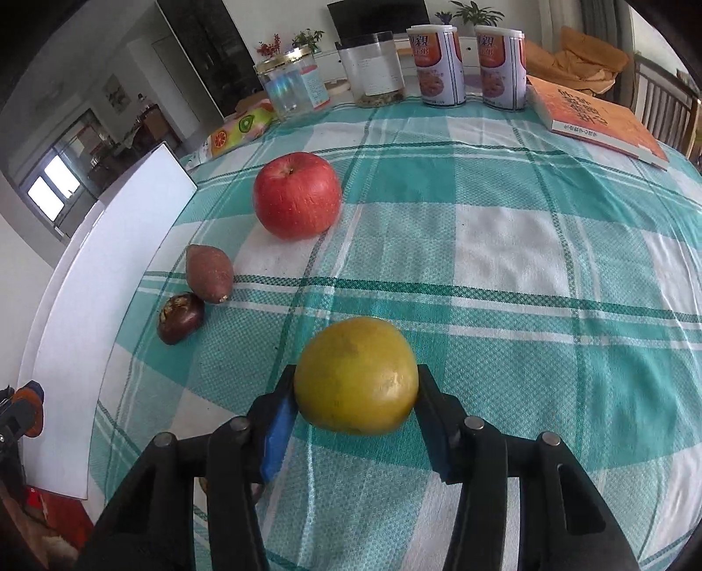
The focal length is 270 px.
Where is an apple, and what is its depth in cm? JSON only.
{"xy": [296, 189], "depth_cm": 16.2}
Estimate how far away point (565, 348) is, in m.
0.111
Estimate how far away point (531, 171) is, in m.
0.180
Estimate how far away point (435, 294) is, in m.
0.150
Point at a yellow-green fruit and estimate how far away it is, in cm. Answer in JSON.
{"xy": [356, 379], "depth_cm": 9.2}
